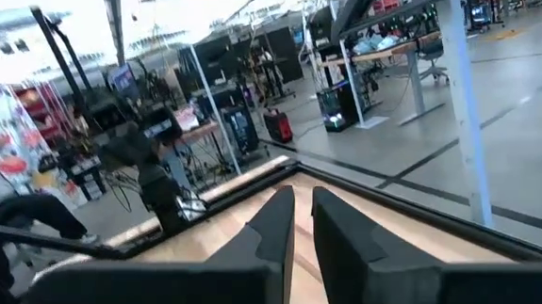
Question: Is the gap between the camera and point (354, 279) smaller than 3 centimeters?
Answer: no

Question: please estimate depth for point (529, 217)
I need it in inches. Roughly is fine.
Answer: 61

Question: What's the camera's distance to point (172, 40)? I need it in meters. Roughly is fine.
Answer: 4.48

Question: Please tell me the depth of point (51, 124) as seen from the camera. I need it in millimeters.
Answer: 4471

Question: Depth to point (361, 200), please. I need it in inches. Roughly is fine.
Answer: 25

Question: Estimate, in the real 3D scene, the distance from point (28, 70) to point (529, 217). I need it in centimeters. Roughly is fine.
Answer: 550

